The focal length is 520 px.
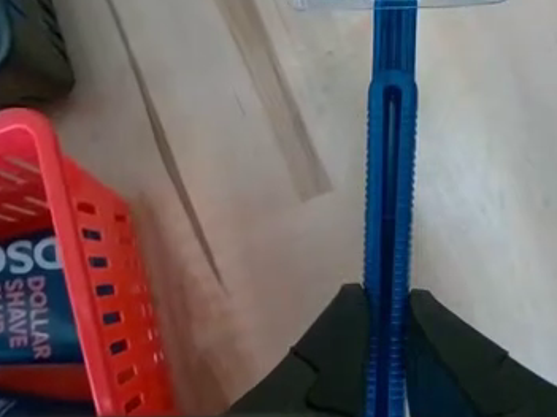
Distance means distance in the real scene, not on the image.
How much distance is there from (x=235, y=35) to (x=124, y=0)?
0.132ft

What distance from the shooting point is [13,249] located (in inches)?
6.42

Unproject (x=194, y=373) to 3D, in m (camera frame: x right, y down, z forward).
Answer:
(-0.026, 0.052, 0.165)

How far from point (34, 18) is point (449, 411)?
14.3 centimetres

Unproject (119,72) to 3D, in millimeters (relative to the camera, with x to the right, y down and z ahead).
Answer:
(-52, -45, 177)

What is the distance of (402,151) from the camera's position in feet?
0.320

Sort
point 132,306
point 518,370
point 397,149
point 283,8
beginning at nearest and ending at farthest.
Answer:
point 518,370
point 397,149
point 132,306
point 283,8

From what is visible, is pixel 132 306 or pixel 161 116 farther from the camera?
pixel 161 116

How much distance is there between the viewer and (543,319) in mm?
145

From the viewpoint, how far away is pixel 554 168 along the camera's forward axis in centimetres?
14.7

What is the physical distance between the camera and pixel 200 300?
0.166 meters

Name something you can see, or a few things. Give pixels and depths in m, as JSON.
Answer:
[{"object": "blue razor", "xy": [389, 168], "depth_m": 0.098}]

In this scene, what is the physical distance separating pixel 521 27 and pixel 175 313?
0.141 metres

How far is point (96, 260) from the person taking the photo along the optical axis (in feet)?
0.431

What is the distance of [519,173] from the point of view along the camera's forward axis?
14.9 centimetres

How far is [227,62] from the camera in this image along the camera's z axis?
170 mm

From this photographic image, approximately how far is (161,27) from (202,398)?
0.121 meters

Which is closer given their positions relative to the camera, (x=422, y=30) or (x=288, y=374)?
(x=288, y=374)
